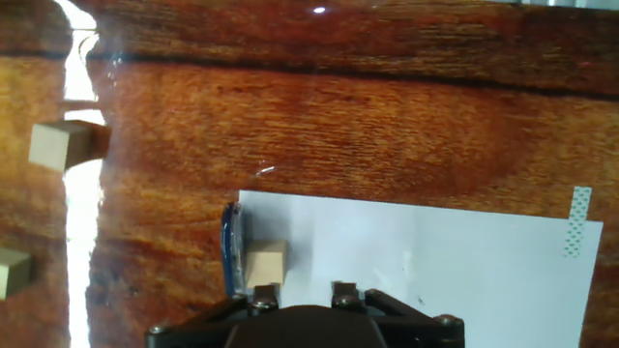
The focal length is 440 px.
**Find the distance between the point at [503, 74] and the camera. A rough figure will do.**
Roughly 33 cm from the viewpoint.

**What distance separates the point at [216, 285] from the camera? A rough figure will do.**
I'd say 38 cm.

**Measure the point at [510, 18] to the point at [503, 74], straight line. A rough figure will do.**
That's roughly 4 cm.

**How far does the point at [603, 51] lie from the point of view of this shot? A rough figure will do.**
Around 32 cm.

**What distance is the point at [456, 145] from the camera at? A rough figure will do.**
The point at [456, 145] sits about 34 cm away.

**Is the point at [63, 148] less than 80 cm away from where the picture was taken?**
yes

